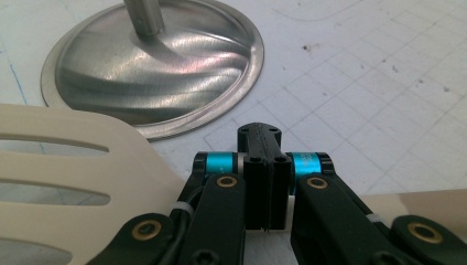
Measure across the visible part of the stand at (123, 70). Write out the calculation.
True size ≈ 14.3 cm
Edges: (42, 70), (260, 70)
Apparent size = 260 - 42 = 218 px
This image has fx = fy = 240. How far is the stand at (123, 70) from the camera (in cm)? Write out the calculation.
Distance = focal length · true size / apparent size = 240 · 14.3 / 218 = 15.7 cm
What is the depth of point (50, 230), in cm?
7.8
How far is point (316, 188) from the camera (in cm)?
6.6
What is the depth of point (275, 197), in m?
0.075
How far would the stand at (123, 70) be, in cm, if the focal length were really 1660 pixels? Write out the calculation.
Distance = focal length · true size / apparent size = 1660 · 14.3 / 218 = 108.9 cm
